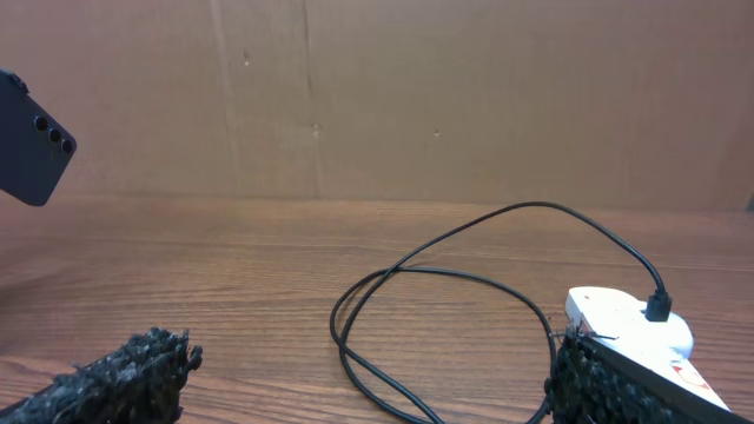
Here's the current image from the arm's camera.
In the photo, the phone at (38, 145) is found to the left of the gripper.
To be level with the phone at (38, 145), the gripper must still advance 248 mm.
